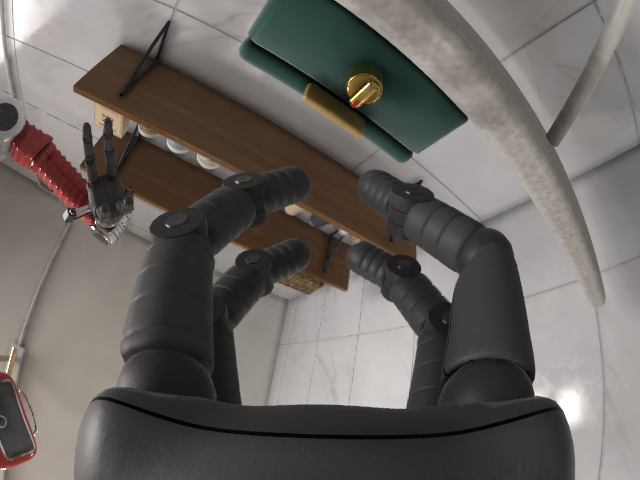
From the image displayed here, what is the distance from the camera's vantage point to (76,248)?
3.984ft

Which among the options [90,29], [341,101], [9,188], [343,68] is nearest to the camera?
[343,68]

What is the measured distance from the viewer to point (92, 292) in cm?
120.6

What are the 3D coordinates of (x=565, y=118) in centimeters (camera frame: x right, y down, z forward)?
(28.4, -14.1, 24.3)

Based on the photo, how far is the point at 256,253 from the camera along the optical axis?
5.14 inches

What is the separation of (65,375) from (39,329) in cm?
26.2

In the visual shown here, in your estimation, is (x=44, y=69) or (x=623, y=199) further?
(x=44, y=69)

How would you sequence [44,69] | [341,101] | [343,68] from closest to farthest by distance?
[343,68] → [341,101] → [44,69]

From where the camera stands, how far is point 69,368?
100.0cm

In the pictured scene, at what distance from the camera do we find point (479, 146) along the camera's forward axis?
2.149 feet

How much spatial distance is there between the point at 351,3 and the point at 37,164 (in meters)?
0.608

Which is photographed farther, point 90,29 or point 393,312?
point 393,312

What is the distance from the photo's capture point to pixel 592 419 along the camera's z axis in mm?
373

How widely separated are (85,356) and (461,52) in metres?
1.692

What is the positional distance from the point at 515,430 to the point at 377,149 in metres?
0.769

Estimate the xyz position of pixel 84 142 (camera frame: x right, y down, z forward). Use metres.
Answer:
(-0.371, -0.154, 0.351)

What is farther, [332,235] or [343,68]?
[332,235]

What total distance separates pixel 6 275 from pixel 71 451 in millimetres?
940

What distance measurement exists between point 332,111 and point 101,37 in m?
0.792

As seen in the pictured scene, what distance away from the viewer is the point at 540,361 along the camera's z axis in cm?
55.8

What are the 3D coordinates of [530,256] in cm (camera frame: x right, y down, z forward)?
(59.9, 4.7, 70.3)

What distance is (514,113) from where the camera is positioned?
125 millimetres

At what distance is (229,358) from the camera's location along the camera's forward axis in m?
0.089
